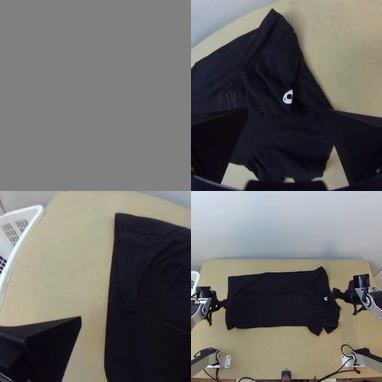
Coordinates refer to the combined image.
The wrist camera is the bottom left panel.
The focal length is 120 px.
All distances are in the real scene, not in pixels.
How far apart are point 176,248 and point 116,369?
25.9 cm

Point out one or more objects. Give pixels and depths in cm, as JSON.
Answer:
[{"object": "shirt", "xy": [163, 279], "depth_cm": 19.1}]

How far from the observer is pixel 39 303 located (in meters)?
0.20

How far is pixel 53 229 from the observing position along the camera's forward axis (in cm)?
25.5

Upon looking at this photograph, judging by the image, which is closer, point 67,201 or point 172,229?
point 172,229

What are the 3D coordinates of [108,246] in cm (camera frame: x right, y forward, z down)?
(2.4, 22.3, -7.7)

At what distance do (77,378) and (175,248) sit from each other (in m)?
0.31

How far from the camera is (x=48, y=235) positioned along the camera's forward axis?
0.25 meters

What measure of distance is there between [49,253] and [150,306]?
21.4cm

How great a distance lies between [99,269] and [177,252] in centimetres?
16.7

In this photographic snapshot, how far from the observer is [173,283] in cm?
18.6

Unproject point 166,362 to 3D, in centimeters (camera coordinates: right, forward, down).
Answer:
(4.5, 5.9, 5.1)

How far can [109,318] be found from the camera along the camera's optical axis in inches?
7.08

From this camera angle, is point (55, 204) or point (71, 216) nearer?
point (71, 216)

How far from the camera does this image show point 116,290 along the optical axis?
0.632 feet

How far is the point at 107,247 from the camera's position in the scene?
22.3 centimetres

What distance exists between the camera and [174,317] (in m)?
0.17

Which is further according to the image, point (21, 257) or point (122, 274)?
point (21, 257)
